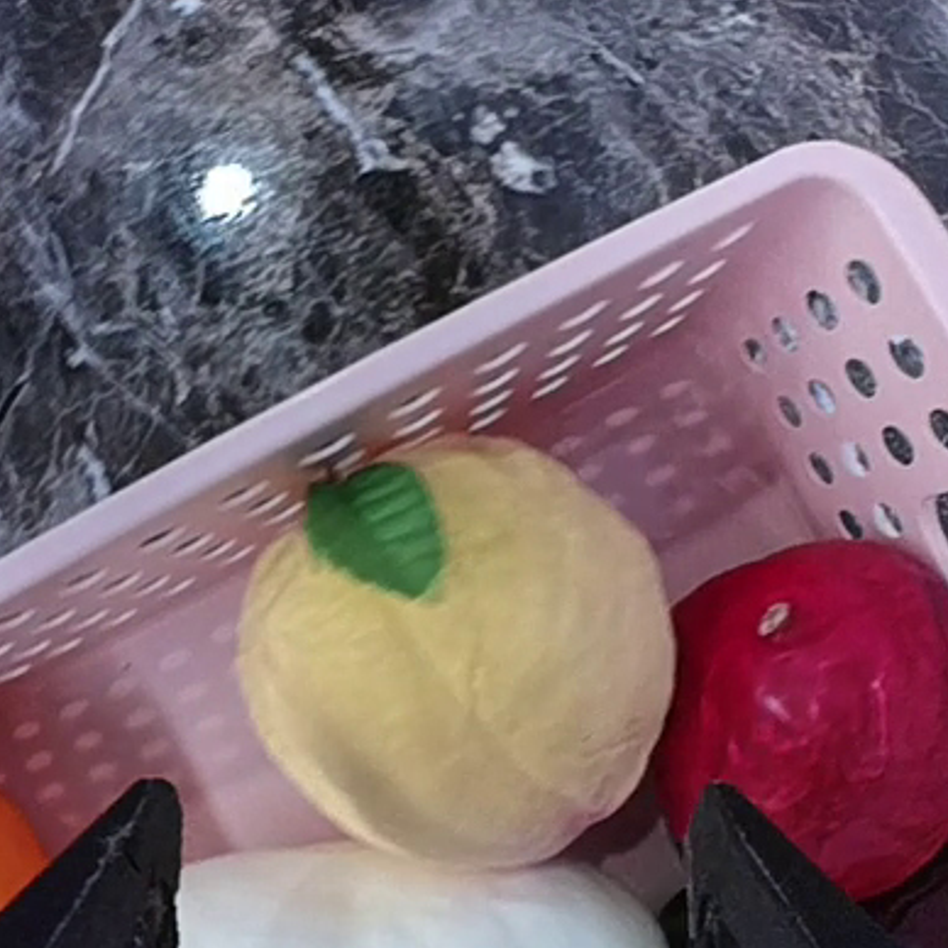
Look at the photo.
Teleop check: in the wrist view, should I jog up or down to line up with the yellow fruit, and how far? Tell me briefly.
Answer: Jog 0.9 cm up.
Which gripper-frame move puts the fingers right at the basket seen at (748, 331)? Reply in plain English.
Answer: To get to the basket: 6.8 cm right, 2.7 cm up and 10.1 cm forward.
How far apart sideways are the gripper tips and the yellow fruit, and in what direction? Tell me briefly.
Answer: Approximately 0.3 cm right.
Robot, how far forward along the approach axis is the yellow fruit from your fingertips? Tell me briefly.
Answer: Estimated 2.5 cm.
